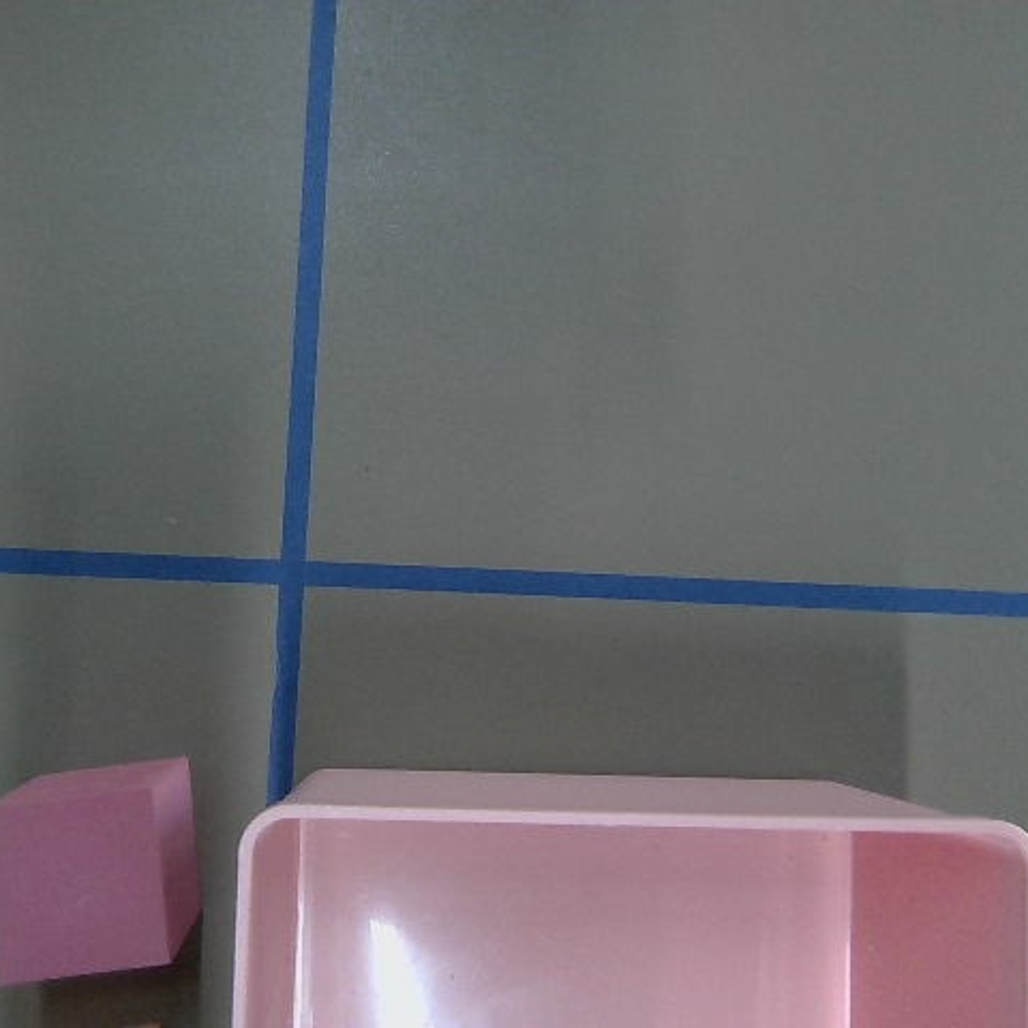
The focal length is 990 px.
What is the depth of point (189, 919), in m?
0.37
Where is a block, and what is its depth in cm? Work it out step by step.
Location: (91, 862)
Endpoints: (78, 772), (104, 972)
Size in pixels = √((104 − 78)² + (972 − 772)²) = 202 px
Physical size ≈ 7.3 cm
Depth = focal length × physical size ÷ size in pixels = 990 × 7.3 ÷ 202 = 35.8 cm
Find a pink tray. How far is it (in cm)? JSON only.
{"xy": [410, 898], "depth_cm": 40.1}
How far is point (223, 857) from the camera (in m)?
0.40
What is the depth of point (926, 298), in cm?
42.3
